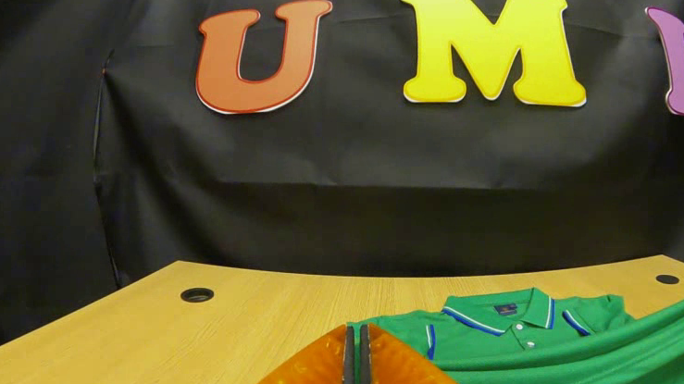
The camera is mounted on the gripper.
Pixel (577, 167) appears at a camera distance of 401 mm.
Looking at the wooden table at (144, 355) and pixel (329, 3), what sits nearer the lens is the wooden table at (144, 355).
As for pixel (366, 3) and pixel (166, 225), the farther away is pixel (166, 225).
The direct distance between pixel (342, 319) and the wooden table at (144, 355) works out to 263 mm.
Along the camera's viewing axis, pixel (618, 162) is 375 mm out.
Pixel (342, 319) sits 360 mm from the camera.
The image puts pixel (183, 320) at a depth of 327 mm.
